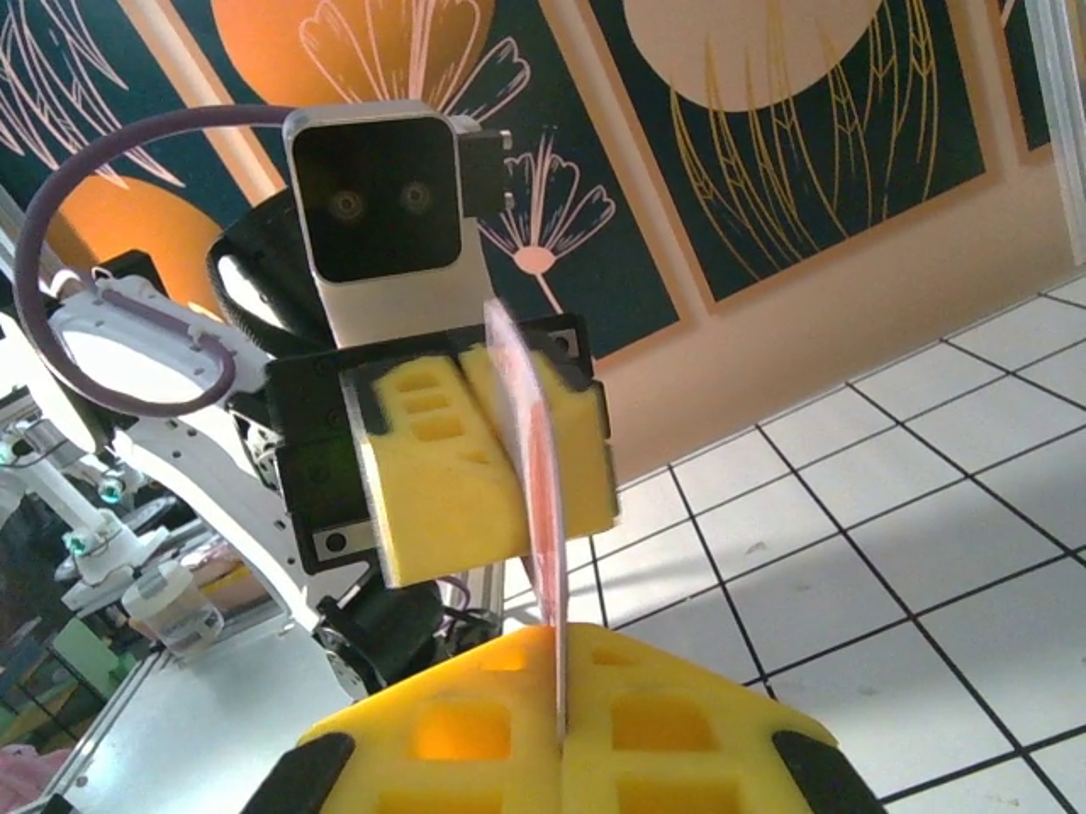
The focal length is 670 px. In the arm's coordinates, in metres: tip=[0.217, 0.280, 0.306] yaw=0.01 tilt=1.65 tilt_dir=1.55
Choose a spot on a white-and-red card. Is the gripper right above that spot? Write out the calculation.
White-and-red card: pixel (506, 338)
Going straight down, the gripper lands: below the picture
Error right in the picture ≈ 0.007 m
Error up in the picture ≈ 0.039 m
Picture right, in the arm's axes = (cos(yaw), sin(yaw)) = (cos(0.01), sin(0.01)) = (1.000, 0.010)
Picture up, in the arm's axes = (-sin(yaw), cos(yaw)) = (-0.010, 1.000)
Move = error right × picture right + error up × picture up = 0.007 × (1.000, 0.010) + 0.039 × (-0.010, 1.000) = (0.007, 0.039) m
Goal = tip + move = (0.217, 0.280) + (0.007, 0.039) = (0.224, 0.319) m
Distance to move = √(0.007² + 0.039²) = 0.040 m
Lined up (within 0.02 m)? 0.040 ≥ 0.02, so no
